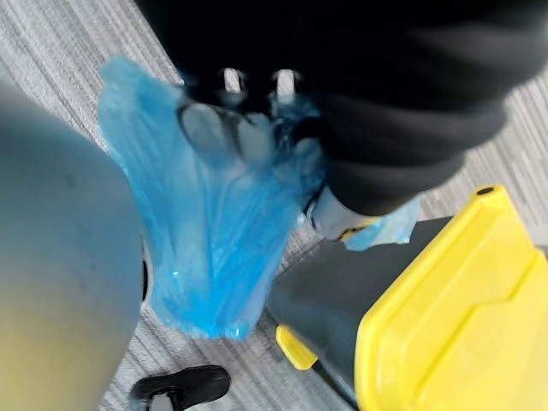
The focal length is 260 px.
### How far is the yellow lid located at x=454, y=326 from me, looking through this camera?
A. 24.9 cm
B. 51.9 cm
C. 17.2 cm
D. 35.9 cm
A

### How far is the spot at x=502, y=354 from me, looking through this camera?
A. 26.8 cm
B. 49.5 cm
A

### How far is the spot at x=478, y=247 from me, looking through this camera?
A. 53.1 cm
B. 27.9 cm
B

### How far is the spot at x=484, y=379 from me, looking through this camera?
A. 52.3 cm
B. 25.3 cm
B

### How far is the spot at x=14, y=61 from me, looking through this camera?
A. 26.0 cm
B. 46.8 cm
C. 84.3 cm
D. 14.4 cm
B

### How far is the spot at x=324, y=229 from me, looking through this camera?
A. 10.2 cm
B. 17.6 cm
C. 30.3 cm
A

